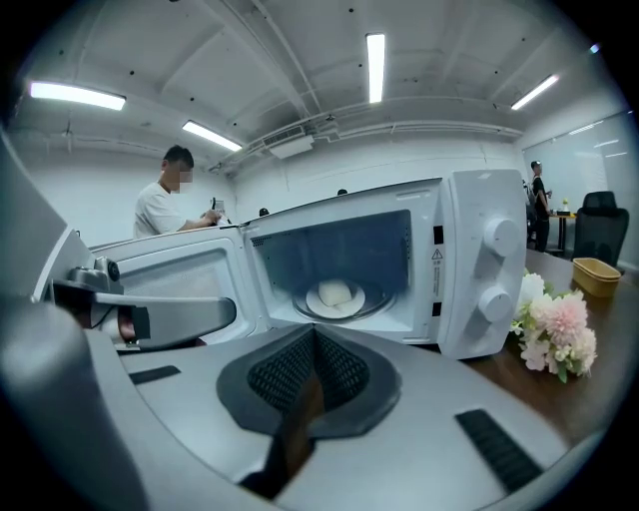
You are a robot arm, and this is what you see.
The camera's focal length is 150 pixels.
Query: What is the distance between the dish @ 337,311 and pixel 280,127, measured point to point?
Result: It comes to 395.6 cm.
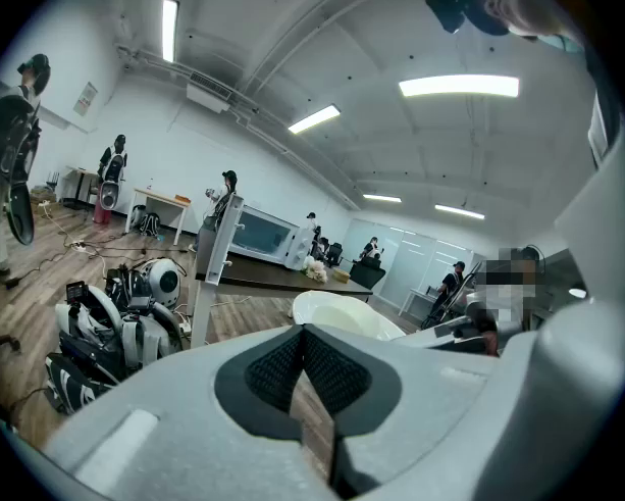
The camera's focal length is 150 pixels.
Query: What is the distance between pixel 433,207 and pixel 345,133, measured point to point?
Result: It comes to 351.7 cm.
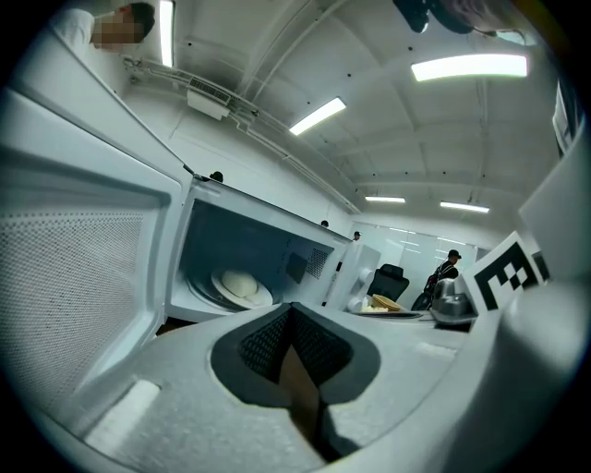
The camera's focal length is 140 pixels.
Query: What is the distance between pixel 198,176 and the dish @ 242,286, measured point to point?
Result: It comes to 22.3 cm.
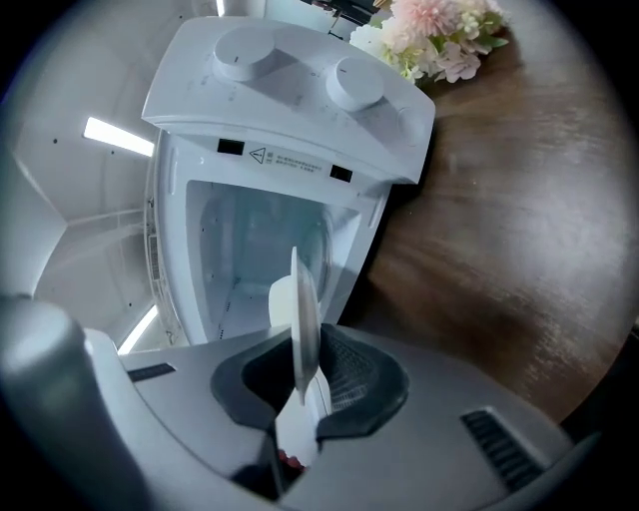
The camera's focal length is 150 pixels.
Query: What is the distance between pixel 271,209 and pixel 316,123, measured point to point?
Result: It comes to 31.8 cm.
